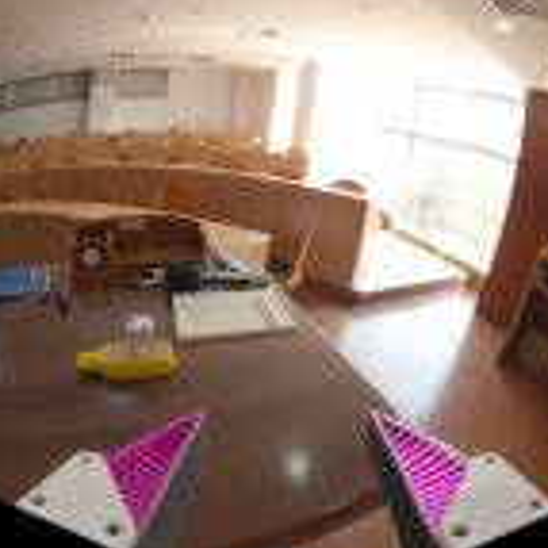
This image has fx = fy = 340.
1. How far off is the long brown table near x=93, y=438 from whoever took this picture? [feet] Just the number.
1.3
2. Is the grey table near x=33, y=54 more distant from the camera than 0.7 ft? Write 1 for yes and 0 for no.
Grey table not visible
